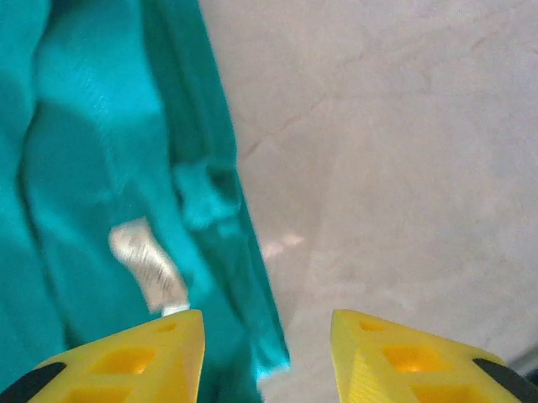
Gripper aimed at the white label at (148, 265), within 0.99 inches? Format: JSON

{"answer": false}

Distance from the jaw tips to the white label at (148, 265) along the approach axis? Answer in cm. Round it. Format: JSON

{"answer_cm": 4}

